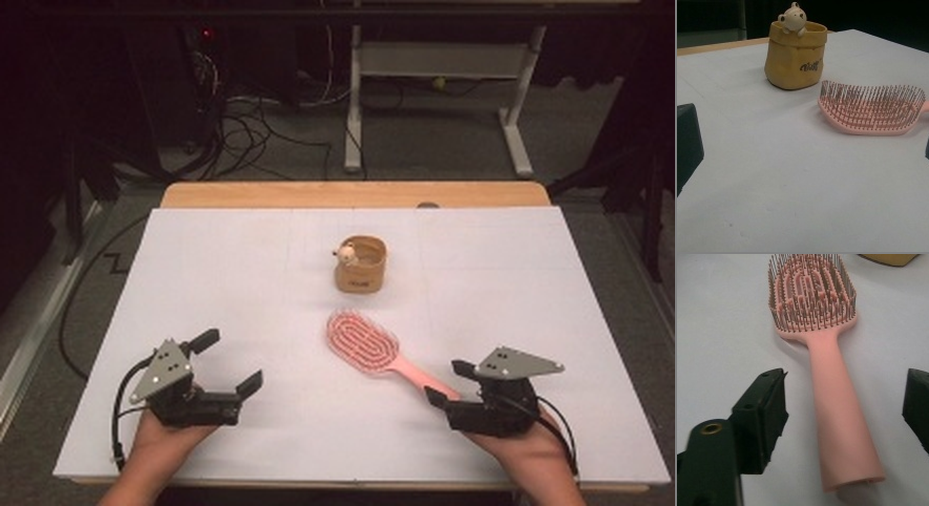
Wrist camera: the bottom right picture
measured depth of the pink hairbrush seen at (x=825, y=353)	6.1 in
measured depth of point (x=705, y=293)	10.1 in
measured depth of point (x=874, y=405)	5.7 in
measured depth of point (x=819, y=387)	5.4 in
measured depth of point (x=844, y=473)	4.0 in
